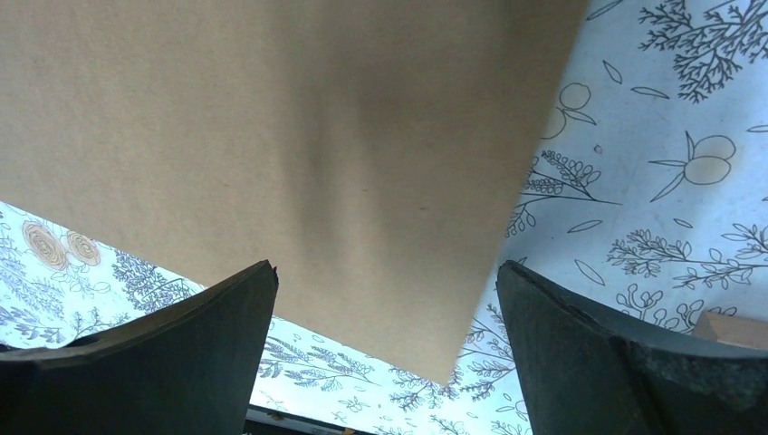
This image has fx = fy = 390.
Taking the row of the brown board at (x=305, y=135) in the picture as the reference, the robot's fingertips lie below it.
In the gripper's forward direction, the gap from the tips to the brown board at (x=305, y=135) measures 1.8 inches.
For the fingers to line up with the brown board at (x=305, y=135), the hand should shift 1.3 inches left.
